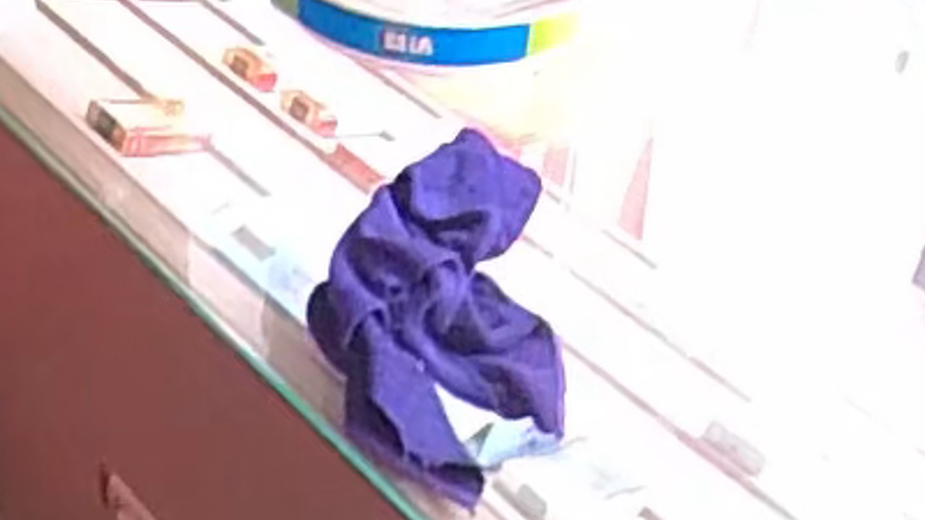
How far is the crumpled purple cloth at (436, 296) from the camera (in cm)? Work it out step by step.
Edges: (462, 130), (462, 504)
True size ≈ 15.3 cm
Size in pixels = 504 − 130 = 374 px
Focal length ≈ 1320 px
Distance = focal length × true size ÷ size in pixels = 1320 × 15.3 ÷ 374 = 54.0 cm
